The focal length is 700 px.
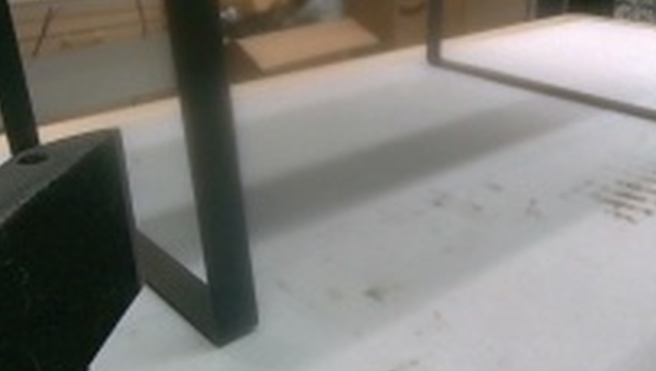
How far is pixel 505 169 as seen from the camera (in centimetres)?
34.1

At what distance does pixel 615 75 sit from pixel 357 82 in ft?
0.617

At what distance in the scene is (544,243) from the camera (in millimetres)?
270

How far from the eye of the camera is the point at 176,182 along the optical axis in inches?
13.56

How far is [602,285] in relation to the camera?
24.1cm

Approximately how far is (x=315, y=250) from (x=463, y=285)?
0.203 feet

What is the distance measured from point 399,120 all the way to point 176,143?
12.6 centimetres

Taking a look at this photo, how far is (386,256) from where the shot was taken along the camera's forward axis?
270 millimetres

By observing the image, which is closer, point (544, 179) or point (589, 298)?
point (589, 298)

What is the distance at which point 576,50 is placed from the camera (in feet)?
1.828

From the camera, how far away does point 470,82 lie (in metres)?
0.484

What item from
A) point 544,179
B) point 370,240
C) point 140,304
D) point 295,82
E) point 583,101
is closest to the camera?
point 140,304

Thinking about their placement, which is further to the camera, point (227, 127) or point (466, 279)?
point (466, 279)

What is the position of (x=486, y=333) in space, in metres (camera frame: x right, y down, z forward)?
(0.051, 0.047, 0.222)

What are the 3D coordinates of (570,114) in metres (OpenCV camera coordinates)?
(0.148, -0.043, 0.412)

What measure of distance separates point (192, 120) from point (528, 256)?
13.8 centimetres

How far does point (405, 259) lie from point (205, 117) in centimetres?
10.5

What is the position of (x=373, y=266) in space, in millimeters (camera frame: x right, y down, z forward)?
(18, 30, 264)

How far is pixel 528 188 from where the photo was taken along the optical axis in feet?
1.045

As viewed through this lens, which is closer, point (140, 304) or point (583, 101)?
point (140, 304)

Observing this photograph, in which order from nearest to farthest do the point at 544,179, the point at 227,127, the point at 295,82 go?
the point at 227,127 → the point at 544,179 → the point at 295,82

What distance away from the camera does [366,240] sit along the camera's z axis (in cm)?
28.3

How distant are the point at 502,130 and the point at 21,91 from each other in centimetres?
25.2
